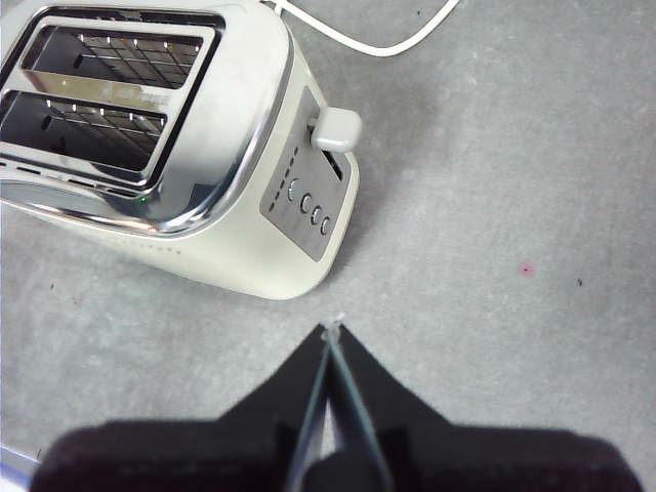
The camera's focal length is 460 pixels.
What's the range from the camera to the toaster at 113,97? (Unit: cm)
The toaster at 113,97 sits about 28.0 cm away.
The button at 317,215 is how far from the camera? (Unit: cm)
The camera is 32.8 cm from the button at 317,215.
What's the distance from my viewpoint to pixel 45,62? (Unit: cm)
It's 32.9 cm away.
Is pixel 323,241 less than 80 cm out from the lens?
yes
